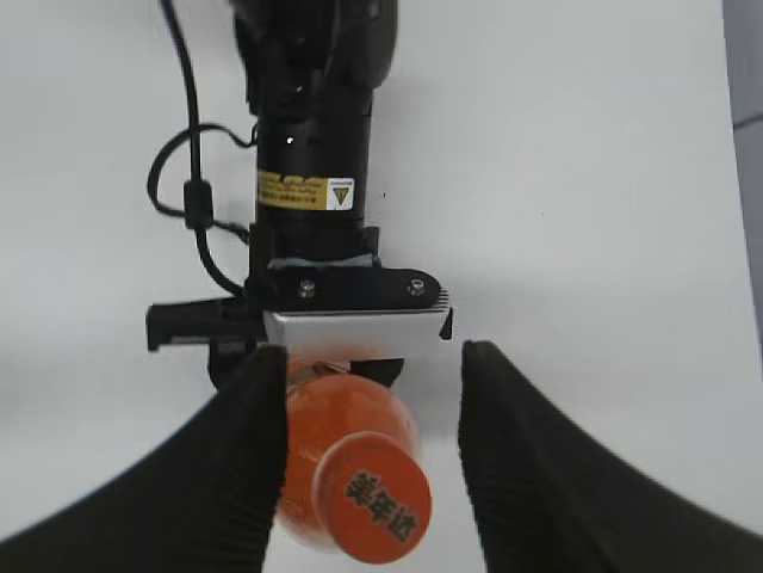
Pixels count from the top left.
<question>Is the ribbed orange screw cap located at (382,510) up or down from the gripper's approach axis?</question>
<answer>Down.</answer>
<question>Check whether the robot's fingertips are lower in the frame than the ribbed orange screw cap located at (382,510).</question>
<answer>No.</answer>
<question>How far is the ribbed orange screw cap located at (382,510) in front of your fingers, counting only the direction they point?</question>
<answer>0.008 meters.</answer>
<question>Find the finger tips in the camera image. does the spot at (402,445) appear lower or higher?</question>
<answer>Lower.</answer>
